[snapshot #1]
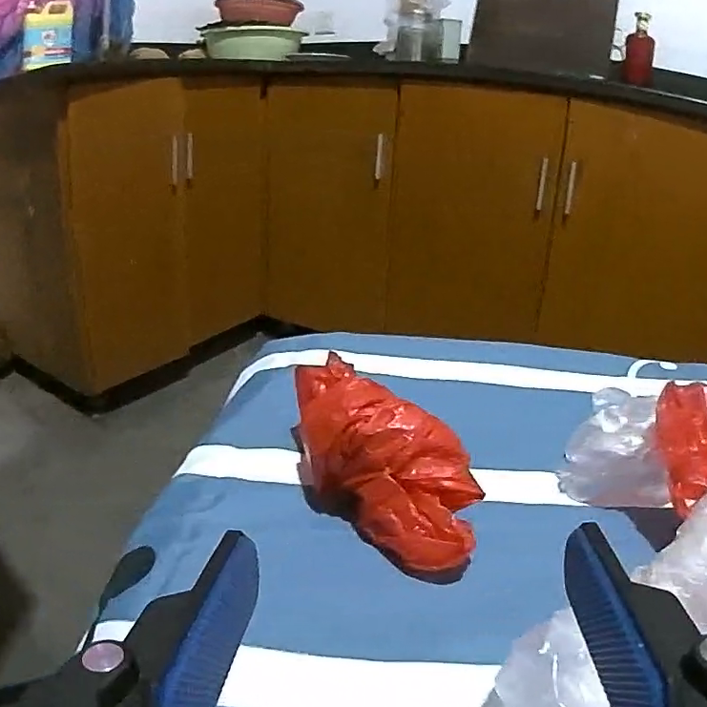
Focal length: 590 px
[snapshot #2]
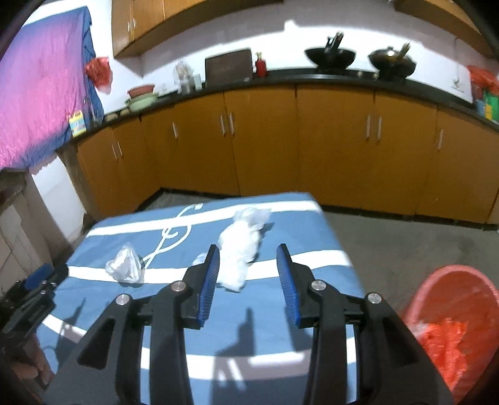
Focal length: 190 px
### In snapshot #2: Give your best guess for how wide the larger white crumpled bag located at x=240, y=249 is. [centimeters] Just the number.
5.7

